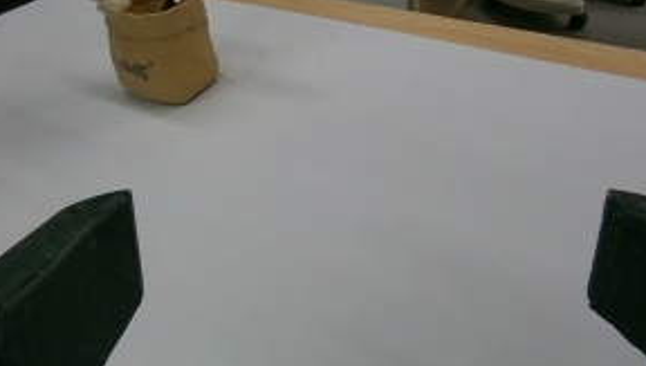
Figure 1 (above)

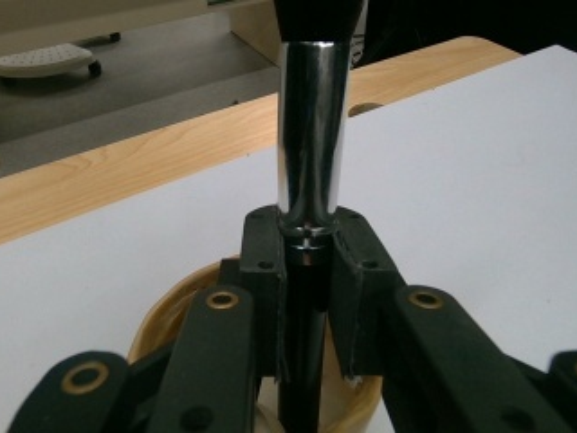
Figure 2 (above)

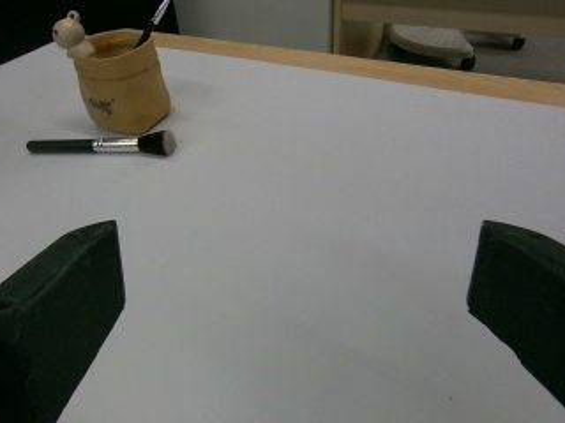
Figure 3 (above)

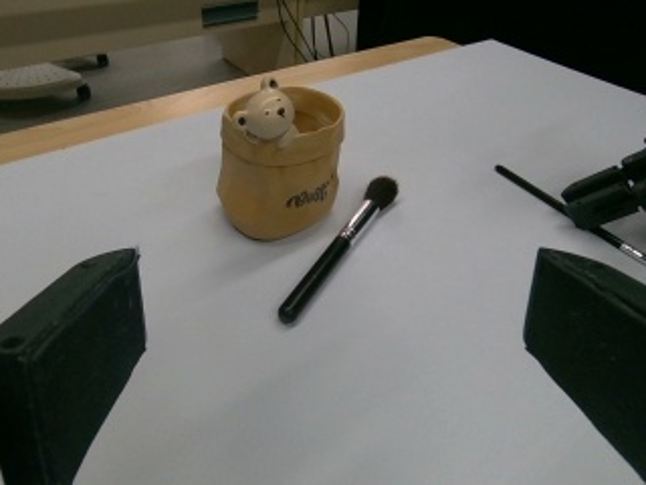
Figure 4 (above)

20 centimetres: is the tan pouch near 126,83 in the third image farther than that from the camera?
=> Yes.
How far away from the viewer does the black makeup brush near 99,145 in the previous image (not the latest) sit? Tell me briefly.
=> 34.2 centimetres.
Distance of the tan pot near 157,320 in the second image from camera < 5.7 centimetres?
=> No.
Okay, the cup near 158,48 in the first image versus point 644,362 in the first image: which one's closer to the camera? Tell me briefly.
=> point 644,362 in the first image
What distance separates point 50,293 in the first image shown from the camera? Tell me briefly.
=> It's roughly 6.7 centimetres from the lens.
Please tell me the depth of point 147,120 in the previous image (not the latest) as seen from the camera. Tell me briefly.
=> Roughly 36.1 centimetres from the viewpoint.
